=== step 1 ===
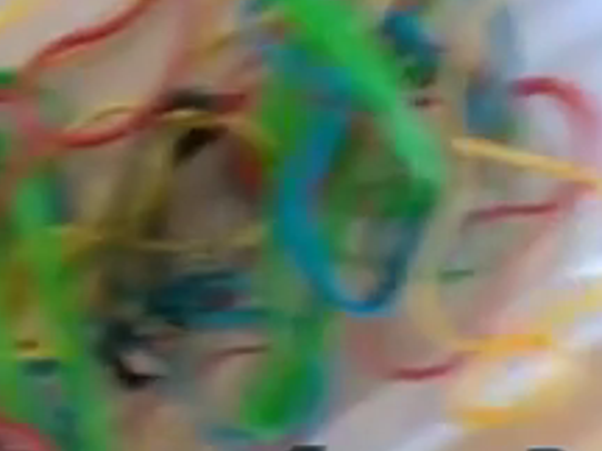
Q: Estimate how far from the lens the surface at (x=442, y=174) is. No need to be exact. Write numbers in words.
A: nineteen centimetres
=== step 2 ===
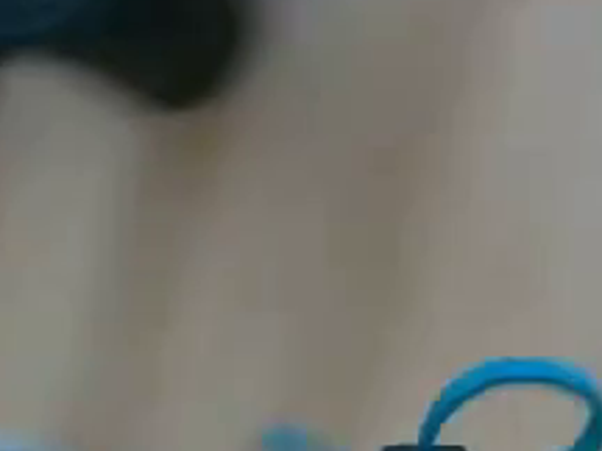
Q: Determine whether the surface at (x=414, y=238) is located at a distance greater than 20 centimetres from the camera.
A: yes
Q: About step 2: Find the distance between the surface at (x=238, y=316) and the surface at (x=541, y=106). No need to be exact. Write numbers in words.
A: fourteen centimetres
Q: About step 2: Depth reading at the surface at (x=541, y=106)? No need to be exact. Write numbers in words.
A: thirty-three centimetres
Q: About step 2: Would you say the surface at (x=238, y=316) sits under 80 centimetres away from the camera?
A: yes
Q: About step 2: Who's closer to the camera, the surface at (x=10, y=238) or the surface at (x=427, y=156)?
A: the surface at (x=427, y=156)
